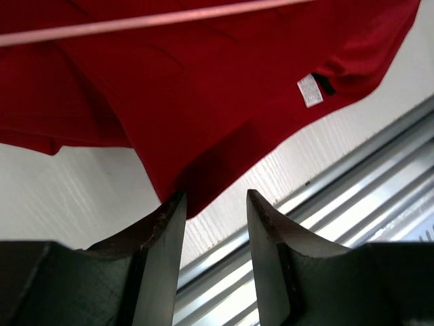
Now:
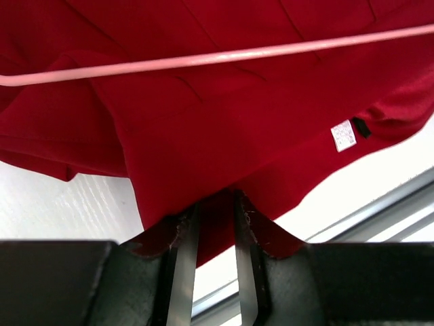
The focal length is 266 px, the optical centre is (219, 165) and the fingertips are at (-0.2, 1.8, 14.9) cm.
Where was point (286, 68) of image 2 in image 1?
[251, 25]
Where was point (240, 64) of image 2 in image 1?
[210, 22]
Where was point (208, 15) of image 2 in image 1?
out of view
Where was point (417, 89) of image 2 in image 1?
[370, 43]
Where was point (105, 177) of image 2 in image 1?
[90, 148]
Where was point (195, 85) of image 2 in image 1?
[171, 48]
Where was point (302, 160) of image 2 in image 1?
[275, 114]
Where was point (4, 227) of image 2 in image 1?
out of view
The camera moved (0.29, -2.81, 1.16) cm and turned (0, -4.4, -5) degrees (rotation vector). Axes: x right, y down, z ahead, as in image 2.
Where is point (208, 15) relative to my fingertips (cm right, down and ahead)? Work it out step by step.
Same point in image 1: out of view, so can't triangulate
Estimated depth ≈ 15.7 cm
Right of the camera = (x − centre x) × depth ÷ focal length = (208 − 219) × 15.7 ÷ 266 = -0.6 cm
Down from the camera = (y − centre y) × depth ÷ focal length = (15 − 165) × 15.7 ÷ 266 = -8.9 cm
Offset = (right, down, depth) − fingertips = (-0.6, -8.9, 15.7) − (-0.2, 1.8, 14.9) = (-0.4, -10.7, 0.8) cm
Between the fingers? no
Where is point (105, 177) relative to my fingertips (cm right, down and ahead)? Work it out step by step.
Same point in image 1: (90, 148)
Lens distortion: small
Corrected for the turn = (90, 148) rotated by (0, 4.4, 5) degrees = (116, 139)
Disparity in y = 139 − 177 = -38 px
Pixels from centre = 139 − 165 = -26 px
Depth = (focal length × move down − pixels from centre × move ahead) ÷ disparity = (266 × (-2.81) − (-26) × 1.16) ÷ (-38) = (-747.46 − (-30.16)) ÷ (-38) = -717.3 ÷ (-38) = 18.9 cm
Right of the camera = (x − centre x) × depth ÷ focal length = (105 − 219) × 18.9 ÷ 266 = -8.1 cm
Down from the camera = (y − centre y) × depth ÷ focal length = (177 − 165) × 18.9 ÷ 266 = 0.9 cm
Offset = (right, down, depth) − fingertips = (-8.1, 0.9, 18.9) − (-0.2, 1.8, 14.9) = (-7.9, -0.9, 4.0) cm
Between the fingers? no
